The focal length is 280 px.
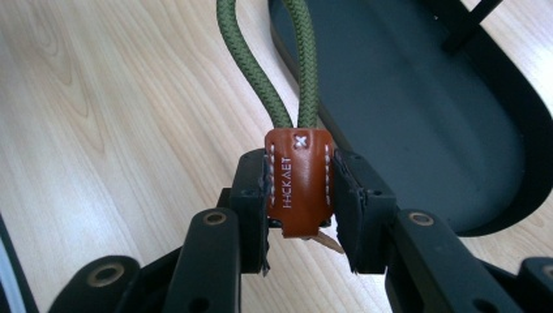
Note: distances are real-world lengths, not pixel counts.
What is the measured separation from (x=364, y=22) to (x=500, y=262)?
239mm

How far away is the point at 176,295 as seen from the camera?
0.159ft

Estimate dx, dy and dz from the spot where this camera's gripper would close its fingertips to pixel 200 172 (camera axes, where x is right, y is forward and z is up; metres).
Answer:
(-0.075, 0.134, -0.008)

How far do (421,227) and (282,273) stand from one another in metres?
0.18

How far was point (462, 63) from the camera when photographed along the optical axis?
0.856 feet

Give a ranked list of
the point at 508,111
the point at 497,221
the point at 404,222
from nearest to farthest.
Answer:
the point at 404,222, the point at 497,221, the point at 508,111

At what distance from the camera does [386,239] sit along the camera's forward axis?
0.07m

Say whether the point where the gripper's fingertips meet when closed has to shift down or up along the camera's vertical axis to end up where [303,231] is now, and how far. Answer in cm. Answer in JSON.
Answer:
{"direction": "down", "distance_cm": 1.9}

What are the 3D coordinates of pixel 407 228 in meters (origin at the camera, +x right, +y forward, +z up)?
(0.031, 0.066, -0.017)

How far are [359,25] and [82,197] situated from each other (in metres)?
0.30

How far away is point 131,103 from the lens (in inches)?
10.32

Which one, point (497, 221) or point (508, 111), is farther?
point (508, 111)

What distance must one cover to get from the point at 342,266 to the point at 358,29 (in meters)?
0.22

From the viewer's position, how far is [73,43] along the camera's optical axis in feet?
0.91

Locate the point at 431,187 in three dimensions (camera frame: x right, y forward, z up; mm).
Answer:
(131, 238, -26)

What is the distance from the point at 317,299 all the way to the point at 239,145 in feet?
0.47

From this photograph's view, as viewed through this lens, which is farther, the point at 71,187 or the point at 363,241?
the point at 71,187

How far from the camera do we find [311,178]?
0.315 feet

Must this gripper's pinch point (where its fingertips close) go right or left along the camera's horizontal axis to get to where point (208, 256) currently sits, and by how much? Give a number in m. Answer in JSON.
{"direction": "left", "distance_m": 0.023}

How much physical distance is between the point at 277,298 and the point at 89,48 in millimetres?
290

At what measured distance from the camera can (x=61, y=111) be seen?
0.860 ft

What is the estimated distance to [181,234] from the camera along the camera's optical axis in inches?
9.31

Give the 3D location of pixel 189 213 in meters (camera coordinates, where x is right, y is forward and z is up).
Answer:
(-0.073, 0.240, -0.048)

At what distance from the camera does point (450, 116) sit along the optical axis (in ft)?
0.82

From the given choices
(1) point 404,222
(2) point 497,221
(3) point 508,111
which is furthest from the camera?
(3) point 508,111

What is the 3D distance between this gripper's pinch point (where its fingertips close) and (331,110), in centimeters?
15.6

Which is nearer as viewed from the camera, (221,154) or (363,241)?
(363,241)
